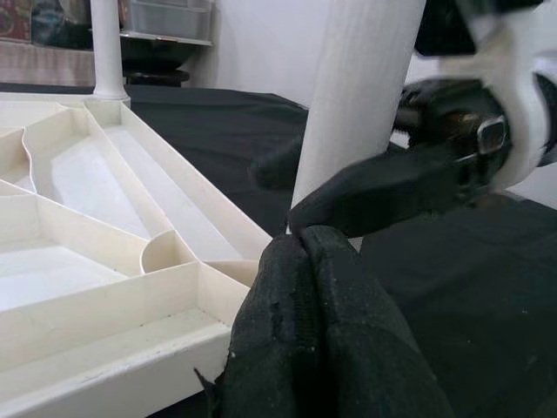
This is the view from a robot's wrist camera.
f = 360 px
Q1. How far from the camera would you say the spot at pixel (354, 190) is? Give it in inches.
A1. 4.8 inches.

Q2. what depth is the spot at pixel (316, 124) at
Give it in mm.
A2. 141 millimetres.

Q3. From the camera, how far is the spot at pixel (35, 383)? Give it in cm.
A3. 13.8 centimetres.

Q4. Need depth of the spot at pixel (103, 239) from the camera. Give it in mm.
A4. 217 millimetres.

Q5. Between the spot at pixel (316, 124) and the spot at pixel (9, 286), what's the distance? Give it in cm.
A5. 19.0 centimetres.

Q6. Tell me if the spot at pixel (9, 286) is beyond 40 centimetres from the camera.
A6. No.

